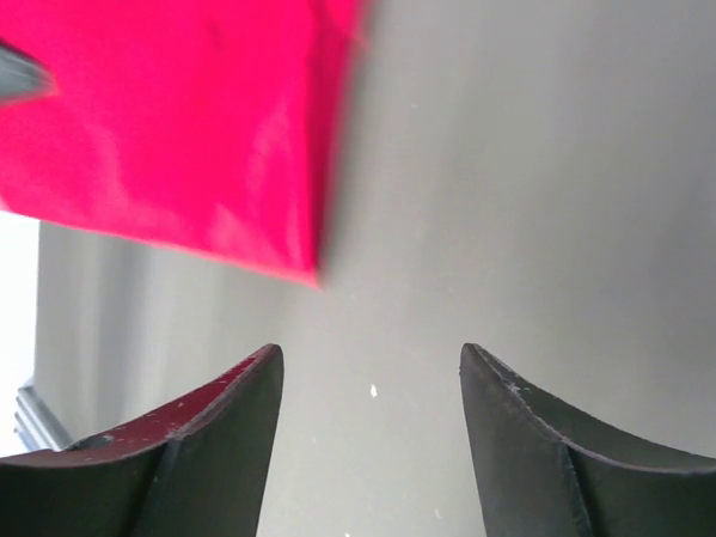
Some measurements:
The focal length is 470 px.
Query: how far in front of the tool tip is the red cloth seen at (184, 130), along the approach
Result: 20.7 centimetres
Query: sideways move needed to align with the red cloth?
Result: left by 13.0 centimetres
